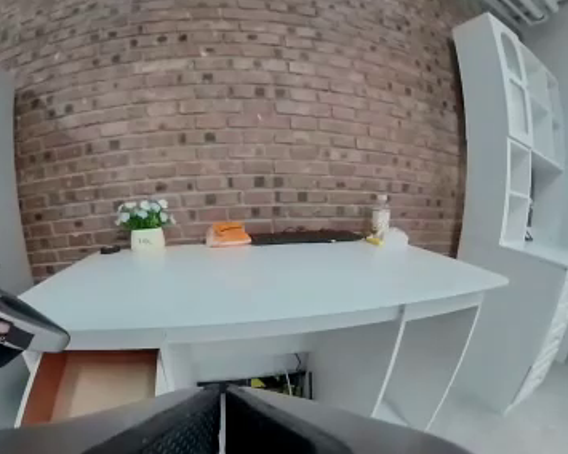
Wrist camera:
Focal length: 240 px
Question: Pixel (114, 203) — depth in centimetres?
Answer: 78cm

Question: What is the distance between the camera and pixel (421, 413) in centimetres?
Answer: 72cm

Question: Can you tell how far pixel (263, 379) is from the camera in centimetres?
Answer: 101cm

